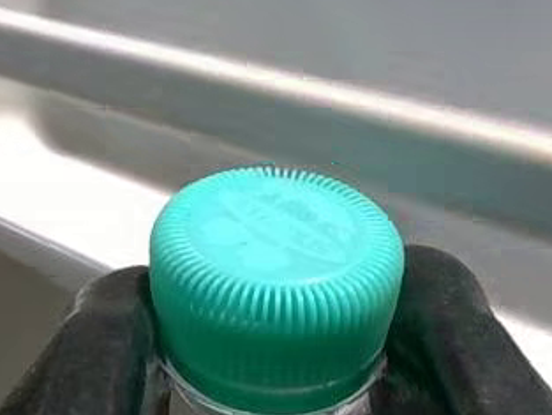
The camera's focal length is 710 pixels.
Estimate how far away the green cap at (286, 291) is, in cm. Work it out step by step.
True size ~ 2.7 cm
Edges: (152, 291), (397, 291)
Apparent size = 397 - 152 = 245 px
Distance = focal length * true size / apparent size = 710 * 2.7 / 245 = 7.8 cm
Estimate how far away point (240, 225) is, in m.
0.08
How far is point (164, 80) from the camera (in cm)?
12.7
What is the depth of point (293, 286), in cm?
7.3
